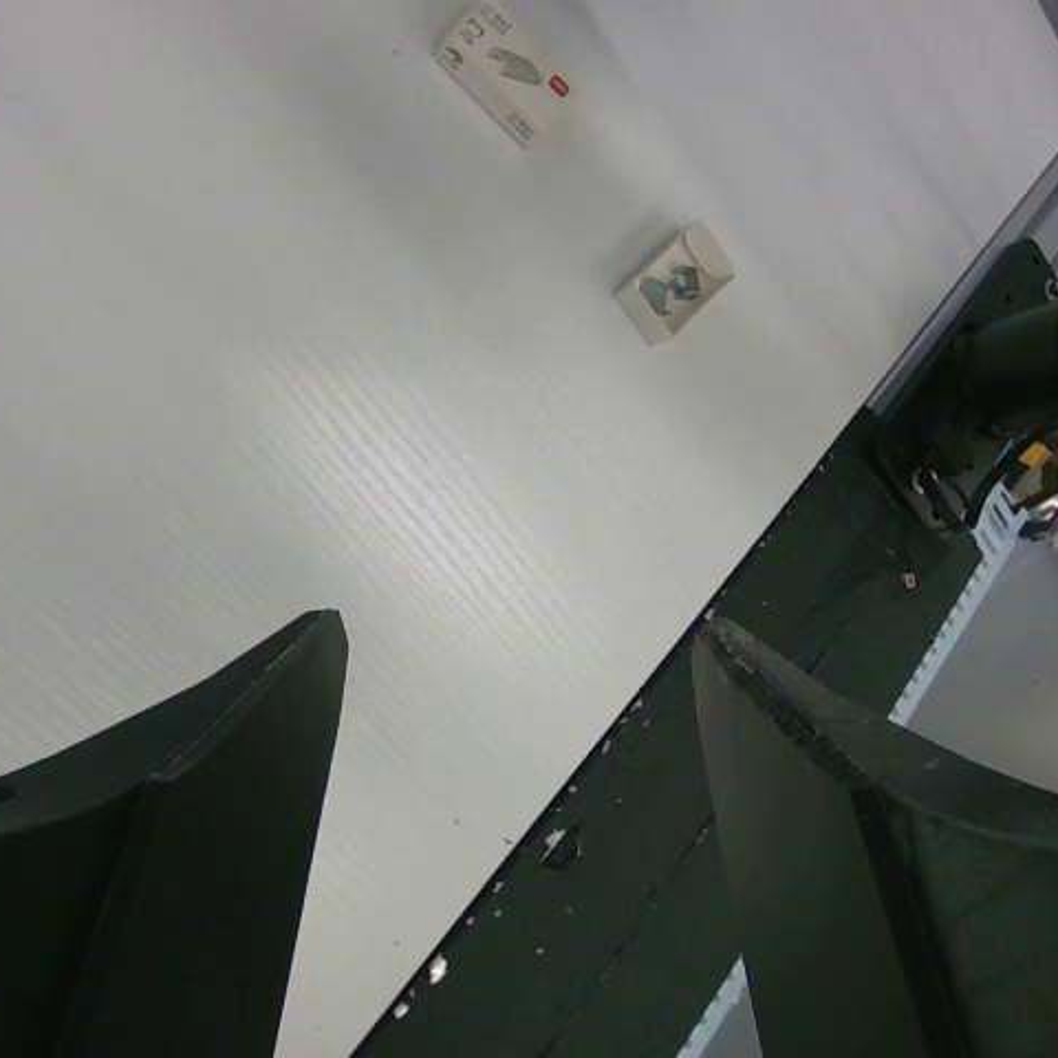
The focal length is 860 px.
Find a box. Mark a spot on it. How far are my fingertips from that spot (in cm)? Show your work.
Where the fingertips would meet: at (514, 641), depth ≈ 14.9 cm
Box: at (490, 54), depth ≈ 33.9 cm
Forward = object depth - fingertip depth = 33.9 - 14.9 = 19.0 cm
Right of the fingertips ≈ -0.9 cm
Down from the fingertips ≈ -20.8 cm
Distance = √(forward² + right² + down²) = √(19.0² + (-0.9)² + (-20.8)²) = 28.2 cm
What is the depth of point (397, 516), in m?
0.325
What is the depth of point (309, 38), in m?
0.322
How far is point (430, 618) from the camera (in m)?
0.328
